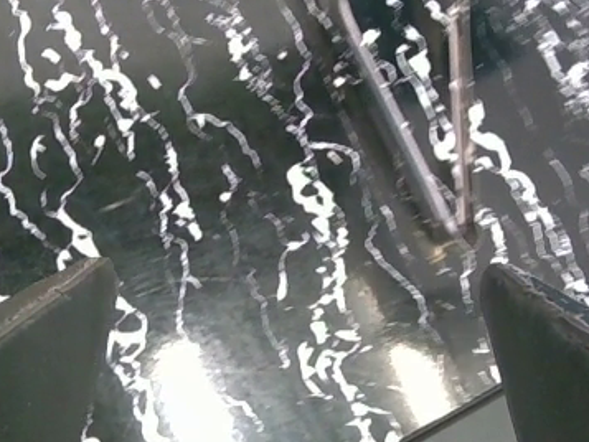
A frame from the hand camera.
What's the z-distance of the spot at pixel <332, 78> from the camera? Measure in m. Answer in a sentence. The estimated depth of the spot at pixel <332, 78> from the camera is 0.499 meters.
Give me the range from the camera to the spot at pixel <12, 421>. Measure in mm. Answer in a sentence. Seen from the camera, the spot at pixel <12, 421> lies at a depth of 101 millimeters.
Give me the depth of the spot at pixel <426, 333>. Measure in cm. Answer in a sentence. In this image, the depth of the spot at pixel <426, 333> is roughly 46.3 centimeters.
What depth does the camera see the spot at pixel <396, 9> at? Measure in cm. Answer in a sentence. The camera is separated from the spot at pixel <396, 9> by 54.1 centimeters.
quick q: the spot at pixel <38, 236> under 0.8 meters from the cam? Yes.
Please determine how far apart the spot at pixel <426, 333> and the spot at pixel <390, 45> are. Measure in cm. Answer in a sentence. The direct distance between the spot at pixel <426, 333> and the spot at pixel <390, 45> works out to 23.6 centimeters.
